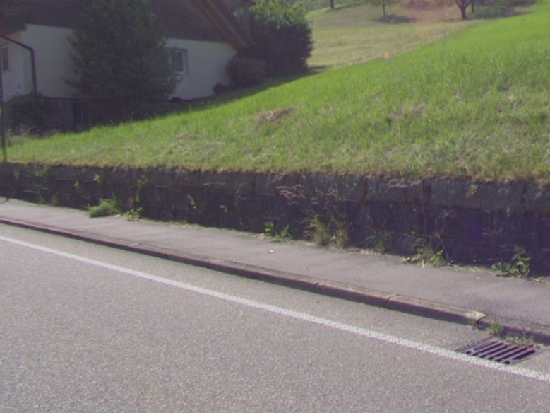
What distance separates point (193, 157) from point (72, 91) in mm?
22397

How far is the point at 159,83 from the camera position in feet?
107

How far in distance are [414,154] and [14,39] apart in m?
28.0

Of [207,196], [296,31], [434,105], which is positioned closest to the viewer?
[434,105]

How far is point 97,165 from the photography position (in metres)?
15.2

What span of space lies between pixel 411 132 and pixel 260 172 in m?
2.53

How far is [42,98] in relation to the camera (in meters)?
32.7

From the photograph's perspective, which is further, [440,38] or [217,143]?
[440,38]

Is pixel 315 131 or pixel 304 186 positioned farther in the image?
pixel 315 131

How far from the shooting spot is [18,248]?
38.4 ft

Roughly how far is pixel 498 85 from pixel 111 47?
25.6 meters

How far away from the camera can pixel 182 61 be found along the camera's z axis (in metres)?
37.5

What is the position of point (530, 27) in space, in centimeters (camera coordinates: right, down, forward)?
(2138, -1449, 5578)

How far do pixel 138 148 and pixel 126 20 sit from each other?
733 inches

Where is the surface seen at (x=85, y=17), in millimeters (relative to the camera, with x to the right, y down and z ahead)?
(-8471, -8410, 33810)

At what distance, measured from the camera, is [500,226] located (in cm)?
693

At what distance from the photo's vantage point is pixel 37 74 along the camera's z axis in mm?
32542

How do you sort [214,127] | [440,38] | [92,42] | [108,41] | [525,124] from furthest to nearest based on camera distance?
[440,38] > [108,41] > [92,42] > [214,127] > [525,124]

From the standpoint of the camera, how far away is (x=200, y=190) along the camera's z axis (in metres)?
11.9

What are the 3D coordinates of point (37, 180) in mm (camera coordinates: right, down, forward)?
(-5322, -639, 17702)

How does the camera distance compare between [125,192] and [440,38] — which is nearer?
[125,192]

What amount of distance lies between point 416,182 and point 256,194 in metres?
3.21

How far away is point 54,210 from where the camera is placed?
1643 cm
